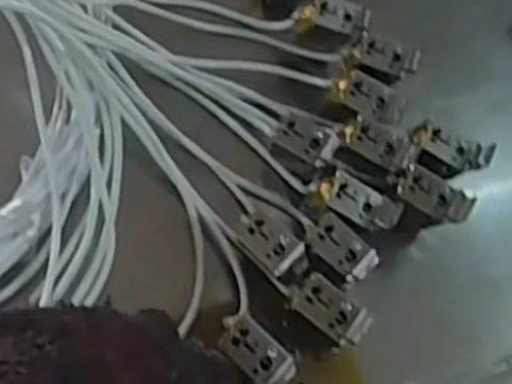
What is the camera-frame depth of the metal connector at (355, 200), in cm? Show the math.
Opposite edges: (321, 181), (396, 224)
Actual size parallel to the image plane ≈ 4.9 cm
Size in pixels = √((396 − 321)² + (224 − 181)²) = 86 px
Focal length ≈ 760 px
Depth = focal length × actual size ÷ size in pixels = 760 × 4.9 ÷ 86 = 43.3 cm
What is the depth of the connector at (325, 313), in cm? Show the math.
Opposite edges: (296, 286), (361, 337)
Actual size parallel to the image plane ≈ 4.2 cm
Size in pixels = √((361 − 296)² + (337 − 286)²) = 83 px
Depth = focal length × actual size ÷ size in pixels = 760 × 4.2 ÷ 83 = 38.5 cm
